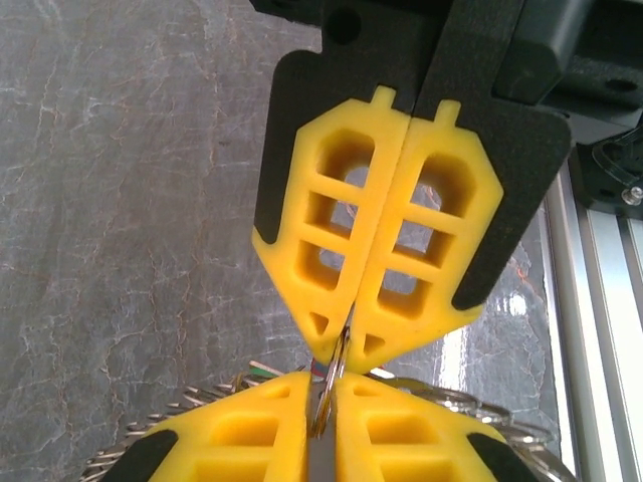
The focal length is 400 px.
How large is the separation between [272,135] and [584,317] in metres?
0.252

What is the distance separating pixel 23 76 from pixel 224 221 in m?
0.202

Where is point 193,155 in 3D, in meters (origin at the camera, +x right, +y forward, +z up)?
(-0.086, 0.275, 0.061)

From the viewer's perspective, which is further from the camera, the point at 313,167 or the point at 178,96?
the point at 178,96

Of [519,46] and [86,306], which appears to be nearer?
[519,46]

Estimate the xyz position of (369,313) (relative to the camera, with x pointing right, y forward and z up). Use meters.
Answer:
(0.011, 0.085, -0.016)

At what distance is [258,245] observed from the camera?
0.086m

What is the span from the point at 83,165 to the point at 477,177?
10.59 inches

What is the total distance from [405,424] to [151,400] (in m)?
0.165

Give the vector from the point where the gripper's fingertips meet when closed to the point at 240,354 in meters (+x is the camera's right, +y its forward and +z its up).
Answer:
(-0.042, 0.117, -0.026)

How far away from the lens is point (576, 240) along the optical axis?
27.3 cm

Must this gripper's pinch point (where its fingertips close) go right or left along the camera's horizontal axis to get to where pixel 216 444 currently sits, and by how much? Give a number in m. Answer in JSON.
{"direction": "left", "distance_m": 0.018}

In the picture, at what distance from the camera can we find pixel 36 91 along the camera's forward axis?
28.9cm

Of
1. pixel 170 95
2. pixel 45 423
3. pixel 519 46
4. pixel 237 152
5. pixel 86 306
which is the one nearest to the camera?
pixel 519 46

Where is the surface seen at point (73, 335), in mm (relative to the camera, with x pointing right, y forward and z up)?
(-128, 207, -50)

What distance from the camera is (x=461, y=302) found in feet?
0.256

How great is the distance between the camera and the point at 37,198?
24.6 centimetres

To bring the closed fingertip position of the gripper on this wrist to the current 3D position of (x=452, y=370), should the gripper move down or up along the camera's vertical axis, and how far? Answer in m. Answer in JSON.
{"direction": "down", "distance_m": 0.036}

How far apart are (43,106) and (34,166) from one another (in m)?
0.056

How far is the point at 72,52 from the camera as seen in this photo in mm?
314

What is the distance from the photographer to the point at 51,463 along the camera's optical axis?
7.03 inches

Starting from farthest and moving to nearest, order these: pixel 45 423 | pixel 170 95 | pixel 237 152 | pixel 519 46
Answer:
pixel 170 95, pixel 237 152, pixel 45 423, pixel 519 46

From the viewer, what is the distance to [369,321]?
3.39 inches

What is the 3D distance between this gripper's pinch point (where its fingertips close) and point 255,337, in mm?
129

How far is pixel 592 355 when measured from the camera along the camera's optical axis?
9.13 inches

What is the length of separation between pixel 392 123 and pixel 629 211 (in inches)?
11.85

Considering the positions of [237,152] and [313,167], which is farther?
[237,152]
